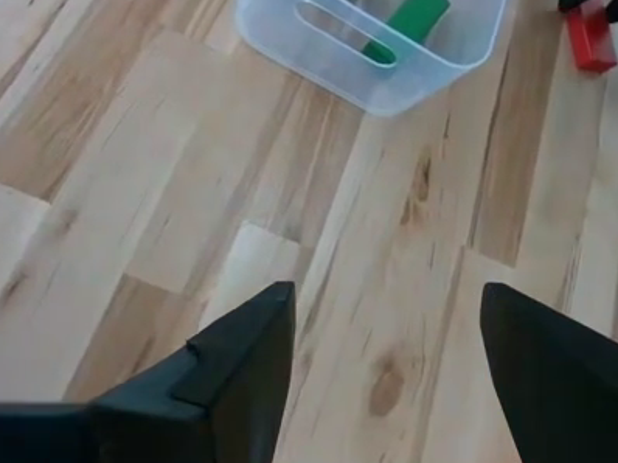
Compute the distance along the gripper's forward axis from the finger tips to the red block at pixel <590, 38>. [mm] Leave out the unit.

325

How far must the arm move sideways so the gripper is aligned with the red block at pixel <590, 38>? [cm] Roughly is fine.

right by 18

